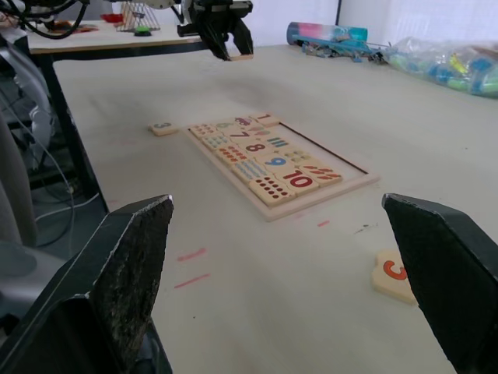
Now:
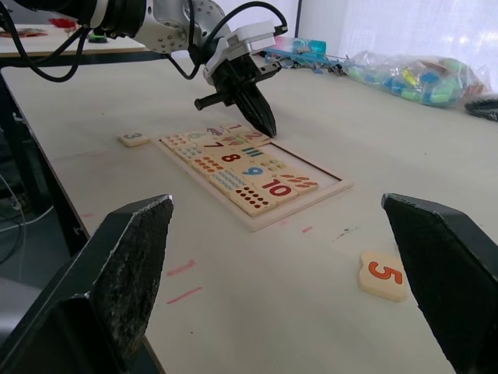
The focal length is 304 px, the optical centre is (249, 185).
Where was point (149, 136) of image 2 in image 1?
[178, 126]
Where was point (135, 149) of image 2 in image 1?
[164, 137]
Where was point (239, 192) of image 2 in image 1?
[259, 182]
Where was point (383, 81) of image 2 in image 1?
[427, 69]
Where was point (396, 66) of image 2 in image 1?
[443, 53]
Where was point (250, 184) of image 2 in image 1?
[271, 174]
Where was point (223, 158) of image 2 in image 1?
[248, 148]
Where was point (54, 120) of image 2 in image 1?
[94, 110]
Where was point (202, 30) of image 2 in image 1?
moved
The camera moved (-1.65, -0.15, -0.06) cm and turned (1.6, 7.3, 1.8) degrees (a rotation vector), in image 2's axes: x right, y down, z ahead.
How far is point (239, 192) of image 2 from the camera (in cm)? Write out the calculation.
In image 1: (259, 182)
Lens distortion: small
Corrected for the turn = (259, 182) rotated by (-1.6, -7.3, -1.8) degrees = (220, 191)
Parallax in x = 220 - 239 = -19 px
Pixels from centre = 220 - 249 = -29 px
Depth = (focal length × move right - pixels from centre × move ahead) / parallax = (304 × (-1.65) - (-29) × (-0.06)) / (-19) = (-501.6 - 1.74) / (-19) = -503.34 / (-19) = 26.5 cm
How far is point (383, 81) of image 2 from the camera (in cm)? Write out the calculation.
In image 1: (427, 69)
Lens distortion: small
Corrected for the turn = (427, 69) rotated by (-1.6, -7.3, -1.8) degrees = (374, 81)
Parallax in x = 374 - 383 = -9 px, too small to triangulate
Estimated depth ≈ 65.1 cm
